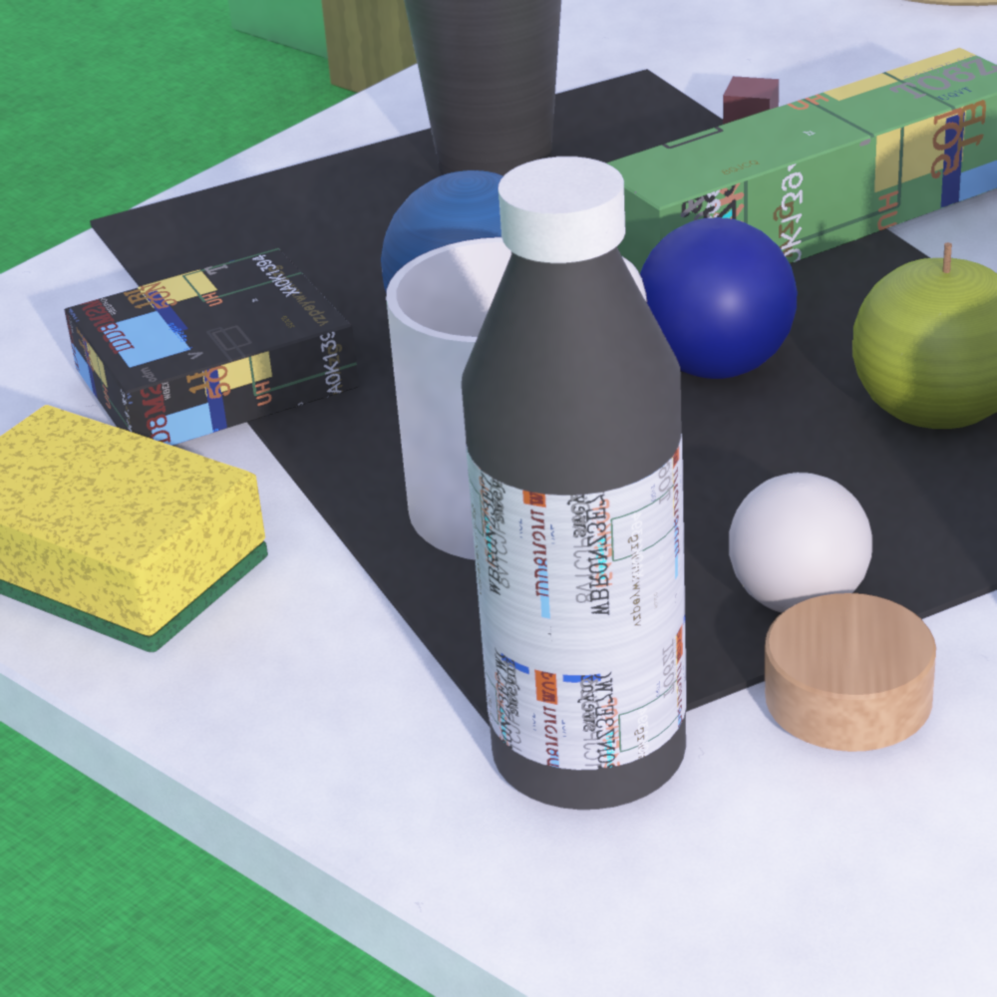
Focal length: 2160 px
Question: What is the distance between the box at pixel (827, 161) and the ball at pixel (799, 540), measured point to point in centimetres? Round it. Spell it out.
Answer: Twenty-four centimetres.

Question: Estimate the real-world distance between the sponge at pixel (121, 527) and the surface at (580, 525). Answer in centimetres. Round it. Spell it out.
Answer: Nineteen centimetres.

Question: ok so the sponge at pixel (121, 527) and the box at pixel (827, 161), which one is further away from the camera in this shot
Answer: The box.

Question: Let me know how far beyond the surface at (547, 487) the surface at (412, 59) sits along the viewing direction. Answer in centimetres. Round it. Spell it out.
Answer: Two hundred twenty-nine centimetres.

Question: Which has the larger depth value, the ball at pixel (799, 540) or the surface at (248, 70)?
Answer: The surface at (248, 70).

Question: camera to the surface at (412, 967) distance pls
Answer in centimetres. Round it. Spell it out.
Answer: Fifty-eight centimetres.

